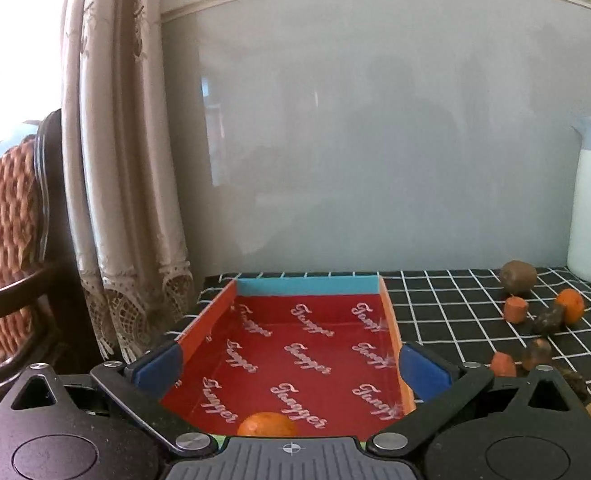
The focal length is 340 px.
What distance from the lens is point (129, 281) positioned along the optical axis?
525 mm

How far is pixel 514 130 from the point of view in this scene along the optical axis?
1.520 feet

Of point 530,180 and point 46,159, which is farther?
point 46,159

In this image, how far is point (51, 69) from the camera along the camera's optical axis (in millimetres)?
631

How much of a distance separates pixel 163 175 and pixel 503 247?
1.988 feet

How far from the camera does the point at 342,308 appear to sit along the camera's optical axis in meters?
0.37

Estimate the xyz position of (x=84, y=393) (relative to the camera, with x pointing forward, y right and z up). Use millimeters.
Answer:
(75, -61, -43)

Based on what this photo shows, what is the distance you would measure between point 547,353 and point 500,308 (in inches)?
5.45

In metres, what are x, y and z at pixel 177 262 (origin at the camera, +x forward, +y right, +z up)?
(0.587, -0.215, -0.039)

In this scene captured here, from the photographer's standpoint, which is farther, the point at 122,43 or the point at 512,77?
the point at 122,43

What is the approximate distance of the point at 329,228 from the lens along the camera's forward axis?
57.2 cm

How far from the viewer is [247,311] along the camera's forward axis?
15.10 inches

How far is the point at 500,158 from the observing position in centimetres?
48.0

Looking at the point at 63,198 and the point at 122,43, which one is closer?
the point at 122,43

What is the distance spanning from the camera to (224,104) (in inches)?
22.29

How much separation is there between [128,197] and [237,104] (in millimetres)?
253

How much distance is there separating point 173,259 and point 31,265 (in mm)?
309

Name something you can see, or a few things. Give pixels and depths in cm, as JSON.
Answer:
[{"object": "box", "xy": [307, 368], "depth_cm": 29.2}]
